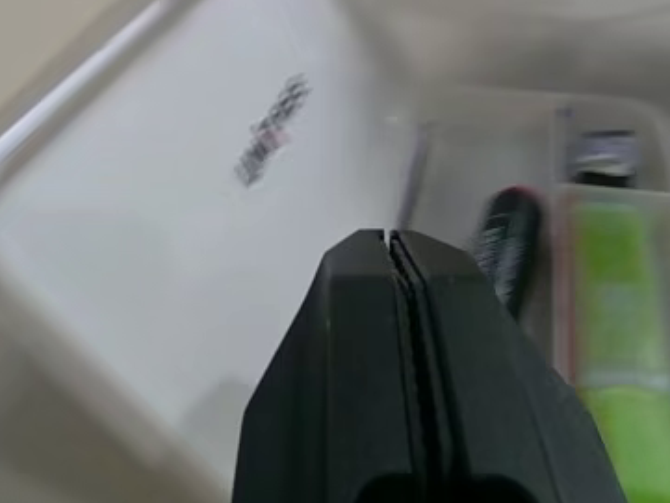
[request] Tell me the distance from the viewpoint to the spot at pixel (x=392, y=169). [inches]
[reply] 10.2 inches
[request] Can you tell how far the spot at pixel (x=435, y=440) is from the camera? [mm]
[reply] 62 millimetres
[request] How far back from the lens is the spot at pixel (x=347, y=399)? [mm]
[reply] 64 millimetres
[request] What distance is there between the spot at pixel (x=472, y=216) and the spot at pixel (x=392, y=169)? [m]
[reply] 0.034 metres
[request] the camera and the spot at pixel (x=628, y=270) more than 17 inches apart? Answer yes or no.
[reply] no
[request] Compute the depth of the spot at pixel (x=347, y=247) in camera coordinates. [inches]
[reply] 3.5 inches
